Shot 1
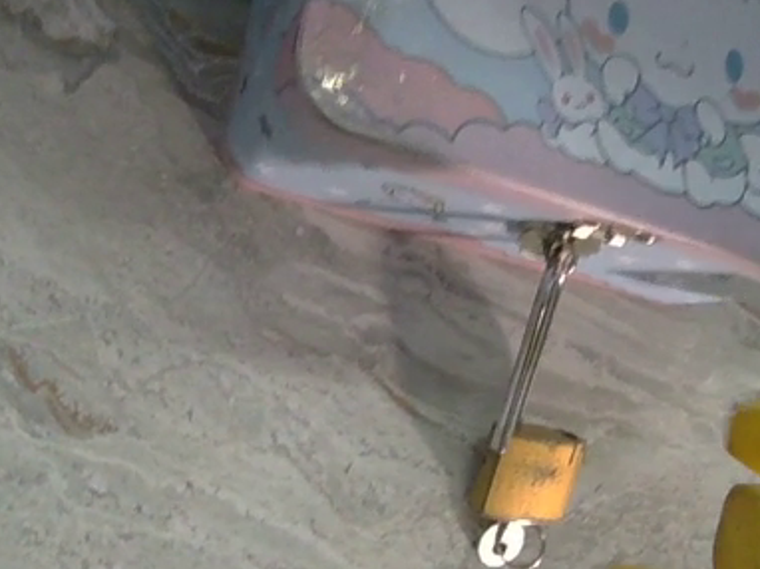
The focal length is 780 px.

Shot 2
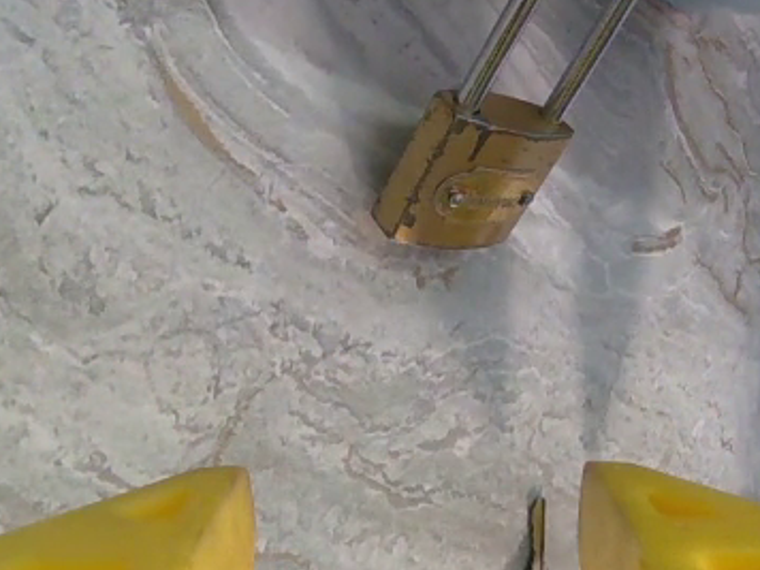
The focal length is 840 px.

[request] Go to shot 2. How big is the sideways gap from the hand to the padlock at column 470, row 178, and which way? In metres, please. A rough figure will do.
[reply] right: 0.01 meters
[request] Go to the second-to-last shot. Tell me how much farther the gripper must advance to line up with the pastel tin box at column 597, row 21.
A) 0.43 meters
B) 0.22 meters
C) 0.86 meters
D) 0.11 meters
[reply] D)
